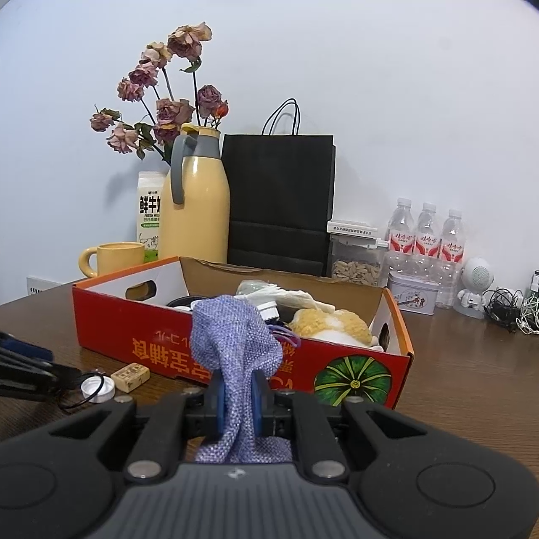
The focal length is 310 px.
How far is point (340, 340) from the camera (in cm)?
27.0
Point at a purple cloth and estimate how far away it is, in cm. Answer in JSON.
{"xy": [231, 338], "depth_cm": 13.6}
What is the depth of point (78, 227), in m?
0.99
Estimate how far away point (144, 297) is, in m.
0.41
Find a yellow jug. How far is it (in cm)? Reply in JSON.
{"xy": [196, 192], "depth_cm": 53.3}
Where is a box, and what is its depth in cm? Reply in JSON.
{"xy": [147, 333], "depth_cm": 27.4}
